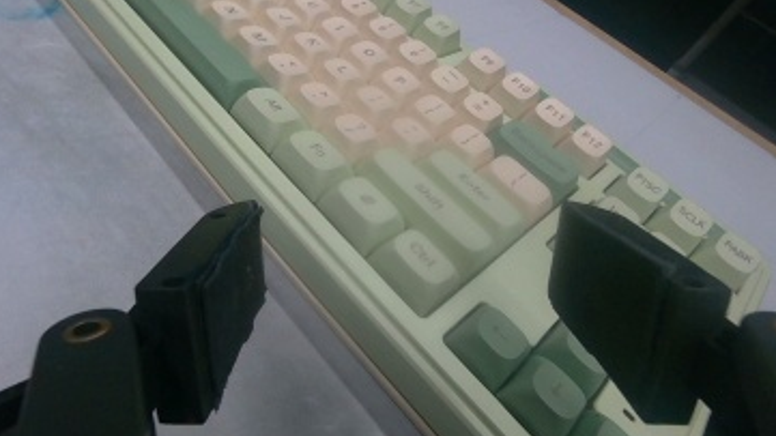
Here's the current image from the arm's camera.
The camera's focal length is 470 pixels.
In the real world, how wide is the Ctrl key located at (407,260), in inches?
0.9 in
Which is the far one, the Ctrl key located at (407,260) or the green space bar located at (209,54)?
The green space bar
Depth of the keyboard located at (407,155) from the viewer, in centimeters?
16.0 cm
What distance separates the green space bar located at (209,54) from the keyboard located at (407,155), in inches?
3.0 in
